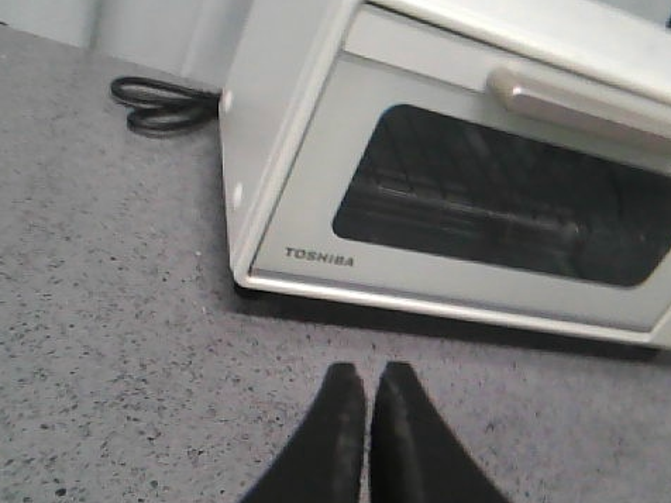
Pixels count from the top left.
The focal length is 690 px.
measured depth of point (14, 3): 56.0 cm.
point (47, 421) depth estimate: 31.0 cm.
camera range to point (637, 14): 67.3 cm.
